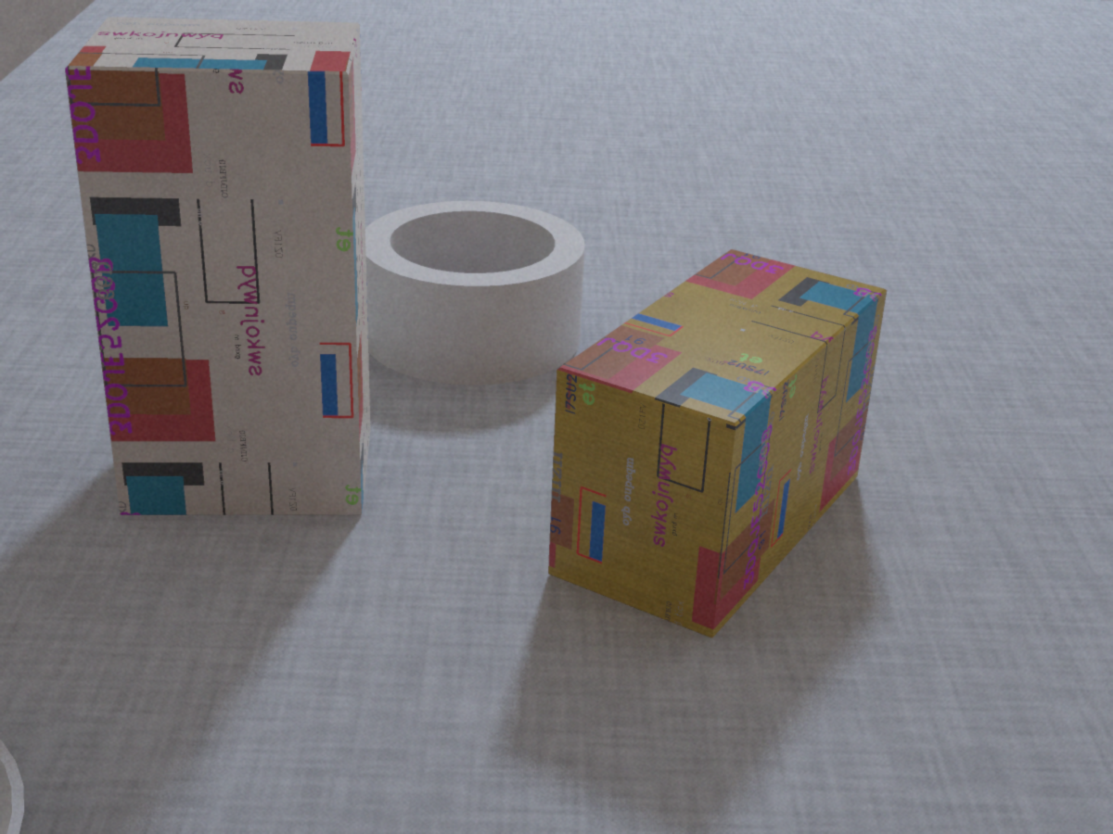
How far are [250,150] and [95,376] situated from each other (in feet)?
0.67

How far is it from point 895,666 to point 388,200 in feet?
1.54

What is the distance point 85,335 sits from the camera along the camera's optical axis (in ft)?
2.25

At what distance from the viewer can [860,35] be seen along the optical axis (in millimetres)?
1234

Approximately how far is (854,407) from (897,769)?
0.16 metres

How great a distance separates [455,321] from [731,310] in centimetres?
15.1

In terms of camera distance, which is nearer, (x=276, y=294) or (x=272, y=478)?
(x=276, y=294)

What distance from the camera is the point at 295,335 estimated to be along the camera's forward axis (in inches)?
20.54

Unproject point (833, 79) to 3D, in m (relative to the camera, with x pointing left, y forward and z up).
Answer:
(-0.209, 1.114, 0.255)

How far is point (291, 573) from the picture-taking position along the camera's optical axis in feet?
1.72

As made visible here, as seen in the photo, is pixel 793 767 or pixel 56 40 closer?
pixel 793 767

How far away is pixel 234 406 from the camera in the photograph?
1.751ft

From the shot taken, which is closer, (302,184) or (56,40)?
(302,184)

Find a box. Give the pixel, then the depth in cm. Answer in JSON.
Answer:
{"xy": [227, 261], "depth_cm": 50.7}

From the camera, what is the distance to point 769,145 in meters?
0.97

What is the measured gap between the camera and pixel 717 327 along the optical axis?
0.52 meters

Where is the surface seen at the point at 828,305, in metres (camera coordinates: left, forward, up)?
(-0.100, 0.542, 0.041)

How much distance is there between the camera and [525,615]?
0.51 m
